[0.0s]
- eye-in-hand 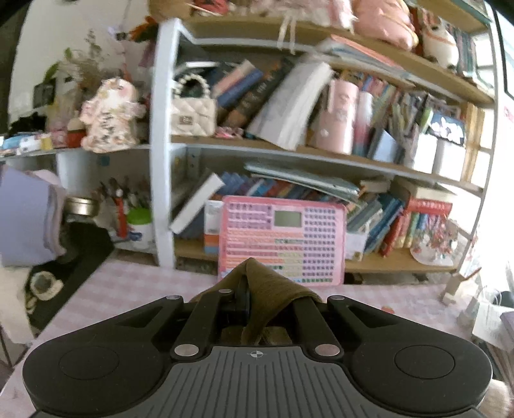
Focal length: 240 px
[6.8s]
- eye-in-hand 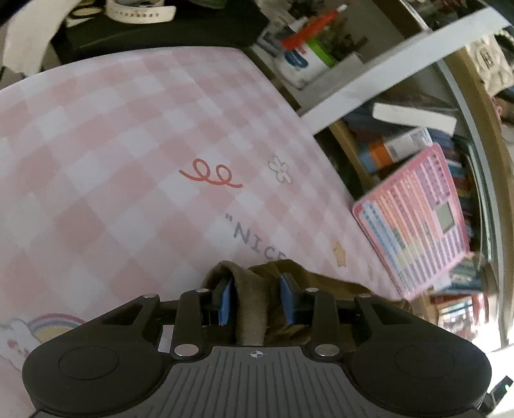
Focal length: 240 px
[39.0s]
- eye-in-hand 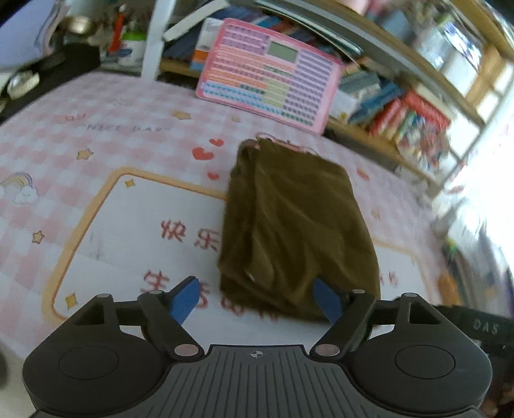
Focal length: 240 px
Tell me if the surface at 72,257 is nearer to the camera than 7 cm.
no

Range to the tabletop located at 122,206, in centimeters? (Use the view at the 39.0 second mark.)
23

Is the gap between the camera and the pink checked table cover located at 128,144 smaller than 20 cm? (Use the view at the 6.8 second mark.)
yes

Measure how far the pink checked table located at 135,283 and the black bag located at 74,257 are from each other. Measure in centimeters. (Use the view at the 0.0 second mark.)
18

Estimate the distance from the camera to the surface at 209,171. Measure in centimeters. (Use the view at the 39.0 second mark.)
32

